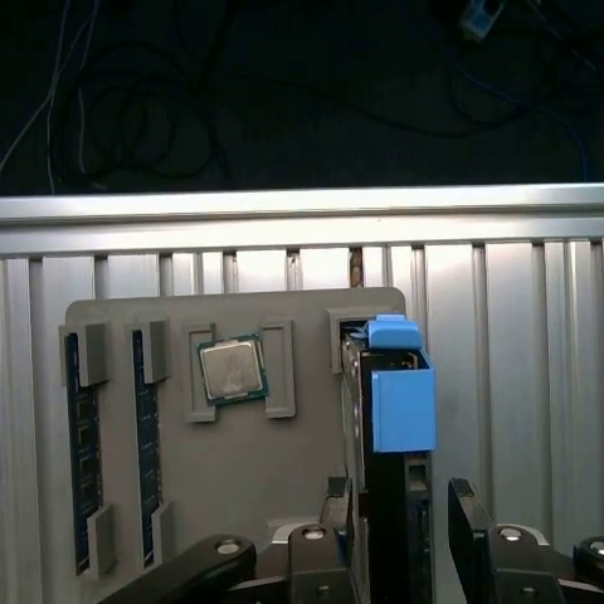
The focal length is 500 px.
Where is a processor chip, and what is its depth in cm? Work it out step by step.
Location: (233, 370)
Opposite edges: (228, 340), (238, 401)
Size in pixels = √((238 − 228)² + (401 − 340)²) = 62 px
Physical size ≈ 3.7 cm
Depth = focal length × physical size ÷ size in pixels = 500 × 3.7 ÷ 62 = 29.8 cm
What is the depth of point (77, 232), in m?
0.309
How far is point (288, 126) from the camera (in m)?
1.121
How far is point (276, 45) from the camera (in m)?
1.117
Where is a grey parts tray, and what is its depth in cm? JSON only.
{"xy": [244, 468], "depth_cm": 30.8}
